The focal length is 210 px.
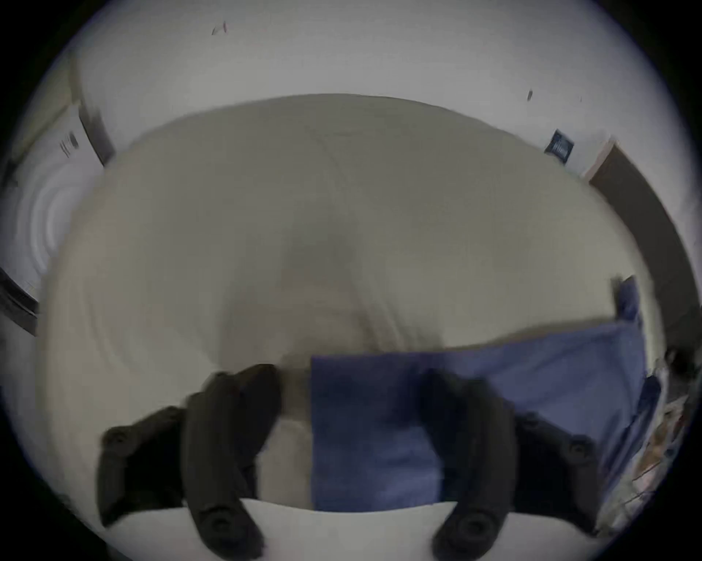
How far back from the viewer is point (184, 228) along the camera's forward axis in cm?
15.5

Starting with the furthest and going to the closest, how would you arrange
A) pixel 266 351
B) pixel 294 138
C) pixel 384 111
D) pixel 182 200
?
pixel 384 111
pixel 294 138
pixel 182 200
pixel 266 351

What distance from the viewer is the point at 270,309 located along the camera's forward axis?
12.6cm

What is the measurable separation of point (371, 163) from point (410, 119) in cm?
23.7

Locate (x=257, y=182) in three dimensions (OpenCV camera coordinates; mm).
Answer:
(-98, -104, 186)

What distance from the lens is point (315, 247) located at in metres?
0.150

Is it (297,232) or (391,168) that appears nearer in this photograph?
(297,232)

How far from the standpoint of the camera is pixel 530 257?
0.544ft

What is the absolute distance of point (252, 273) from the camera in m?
0.137

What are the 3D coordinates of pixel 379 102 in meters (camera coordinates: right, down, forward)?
(0.068, -0.438, 0.381)

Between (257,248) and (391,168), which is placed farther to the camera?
(391,168)

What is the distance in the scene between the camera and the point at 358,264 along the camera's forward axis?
0.476 feet

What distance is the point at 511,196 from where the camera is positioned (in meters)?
0.217

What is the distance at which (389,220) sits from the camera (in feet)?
0.551

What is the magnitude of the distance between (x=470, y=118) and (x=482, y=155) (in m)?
0.339

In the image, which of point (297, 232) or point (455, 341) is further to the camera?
point (297, 232)

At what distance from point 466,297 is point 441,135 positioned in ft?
1.071

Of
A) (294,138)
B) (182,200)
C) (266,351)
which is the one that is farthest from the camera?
(294,138)

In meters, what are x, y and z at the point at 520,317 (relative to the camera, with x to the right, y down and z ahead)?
(0.140, 0.030, 0.134)

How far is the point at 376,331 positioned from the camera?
0.124 m

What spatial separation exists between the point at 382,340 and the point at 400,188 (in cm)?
15.0

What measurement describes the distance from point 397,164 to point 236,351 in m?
0.244

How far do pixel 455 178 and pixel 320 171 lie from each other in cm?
16.3
